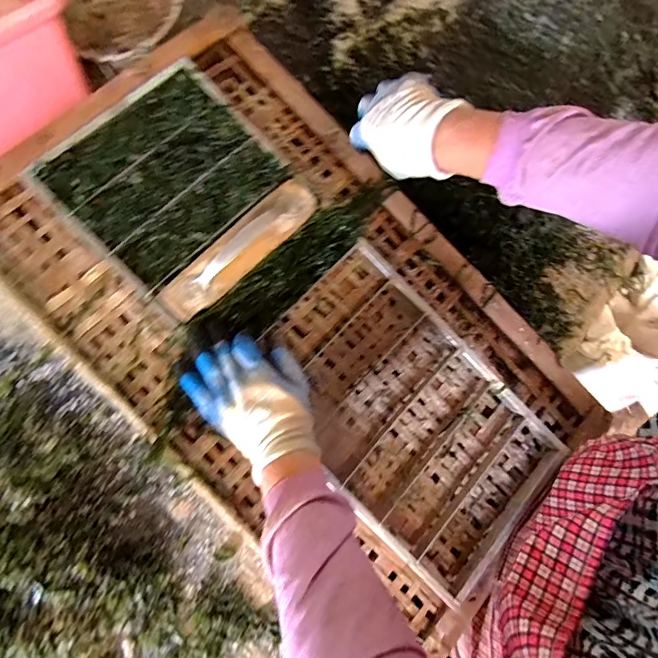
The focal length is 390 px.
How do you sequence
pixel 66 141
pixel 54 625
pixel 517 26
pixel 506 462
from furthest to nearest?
1. pixel 517 26
2. pixel 506 462
3. pixel 66 141
4. pixel 54 625

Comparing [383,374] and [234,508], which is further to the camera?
[383,374]

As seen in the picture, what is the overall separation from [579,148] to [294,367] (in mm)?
337

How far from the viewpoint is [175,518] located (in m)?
0.431

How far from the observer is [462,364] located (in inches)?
21.14

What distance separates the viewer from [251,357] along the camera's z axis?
0.424 m

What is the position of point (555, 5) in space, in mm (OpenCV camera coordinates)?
(438, -626, 759)

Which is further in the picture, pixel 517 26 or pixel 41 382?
pixel 517 26

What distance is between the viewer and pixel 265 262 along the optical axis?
0.477 m

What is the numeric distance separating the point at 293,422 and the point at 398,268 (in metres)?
0.260

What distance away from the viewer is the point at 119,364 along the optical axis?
0.454 metres

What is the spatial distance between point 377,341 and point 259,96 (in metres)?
0.380

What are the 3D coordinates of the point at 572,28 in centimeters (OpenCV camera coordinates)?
(45.9, -56.6, 74.0)

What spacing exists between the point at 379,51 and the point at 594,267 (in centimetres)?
60.9

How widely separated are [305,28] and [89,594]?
1036 mm

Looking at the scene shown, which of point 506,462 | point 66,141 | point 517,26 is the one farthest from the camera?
point 517,26

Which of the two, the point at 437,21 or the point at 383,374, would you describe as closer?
the point at 383,374

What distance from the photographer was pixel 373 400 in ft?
1.654

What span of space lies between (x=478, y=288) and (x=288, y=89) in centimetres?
38.3

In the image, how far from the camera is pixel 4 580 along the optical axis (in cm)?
36.1

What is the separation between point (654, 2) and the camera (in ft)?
2.675

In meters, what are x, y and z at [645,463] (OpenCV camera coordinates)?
(0.205, 0.087, 0.254)

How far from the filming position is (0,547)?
37.3 cm
